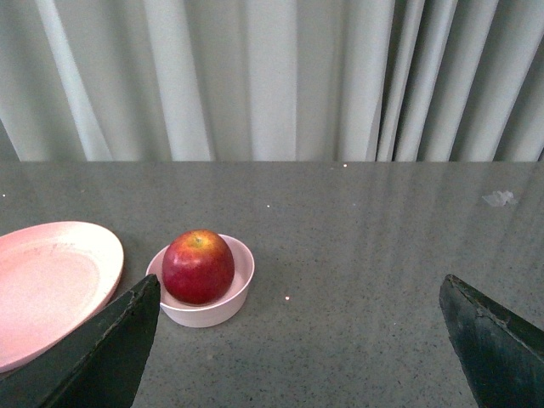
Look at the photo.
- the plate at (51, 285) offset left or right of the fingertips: Left by 0.280m
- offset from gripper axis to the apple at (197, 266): Left by 0.084m, down by 0.153m
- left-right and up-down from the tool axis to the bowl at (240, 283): Left by 0.047m, down by 0.207m
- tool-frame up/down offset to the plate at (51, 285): Down by 0.218m
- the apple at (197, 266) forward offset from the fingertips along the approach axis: 0.191m
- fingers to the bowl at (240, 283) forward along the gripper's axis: 0.226m
